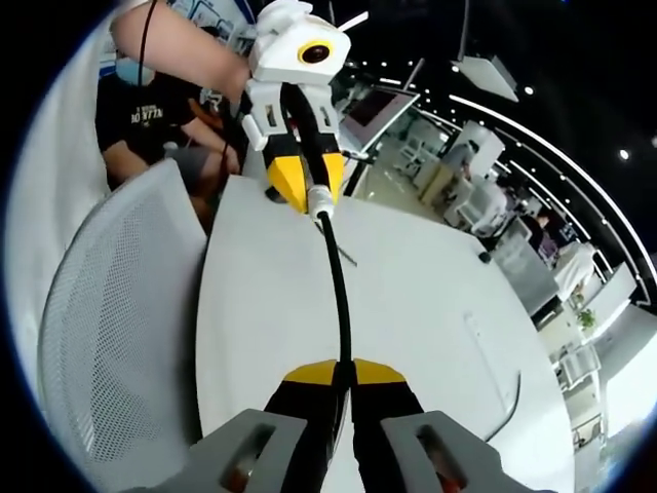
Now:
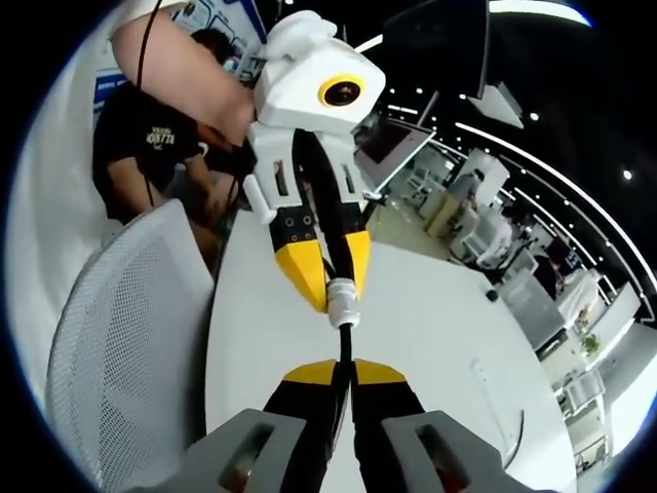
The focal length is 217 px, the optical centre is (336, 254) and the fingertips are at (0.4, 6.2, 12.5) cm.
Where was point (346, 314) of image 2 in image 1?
[321, 203]
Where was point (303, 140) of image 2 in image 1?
[289, 92]
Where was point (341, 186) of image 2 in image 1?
[319, 121]
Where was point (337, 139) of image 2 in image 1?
[316, 88]
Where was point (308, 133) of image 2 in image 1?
[293, 85]
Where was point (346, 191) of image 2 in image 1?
[323, 125]
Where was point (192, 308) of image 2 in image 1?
[185, 261]
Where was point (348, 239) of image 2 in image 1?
[324, 158]
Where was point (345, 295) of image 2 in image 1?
[321, 194]
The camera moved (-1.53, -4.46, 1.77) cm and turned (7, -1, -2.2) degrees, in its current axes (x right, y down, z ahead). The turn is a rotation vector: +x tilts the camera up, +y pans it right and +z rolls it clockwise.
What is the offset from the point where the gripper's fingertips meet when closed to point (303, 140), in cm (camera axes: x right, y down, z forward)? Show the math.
Same point in image 1: (289, 92)
Lens distortion: too large to triangulate
Depth ≈ 16.2 cm
Right of the camera ≈ -2.7 cm
Down from the camera ≈ -9.5 cm
Offset = (right, down, depth) − fingertips = (-2.7, -9.5, 16.2) − (0.4, 6.2, 12.5) = (-3.1, -15.7, 3.7) cm
Between the fingers? no
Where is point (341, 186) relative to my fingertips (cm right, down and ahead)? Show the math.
Same point in image 1: (319, 121)
Lens distortion: too large to triangulate
Depth ≈ 15.6 cm
Right of the camera ≈ 0.4 cm
Down from the camera ≈ -5.1 cm
Offset = (right, down, depth) − fingertips = (0.4, -5.1, 15.6) − (0.4, 6.2, 12.5) = (0.0, -11.3, 3.1) cm
Between the fingers? no
